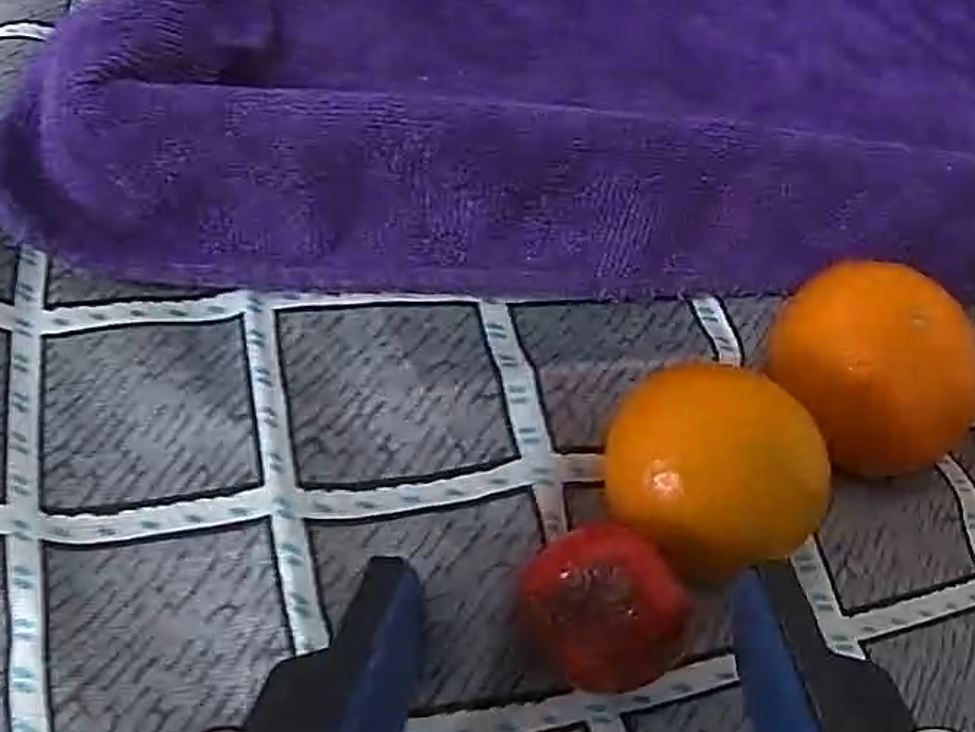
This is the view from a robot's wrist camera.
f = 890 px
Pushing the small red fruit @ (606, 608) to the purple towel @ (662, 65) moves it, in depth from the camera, farther
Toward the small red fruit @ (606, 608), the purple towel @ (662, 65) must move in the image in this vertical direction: down.
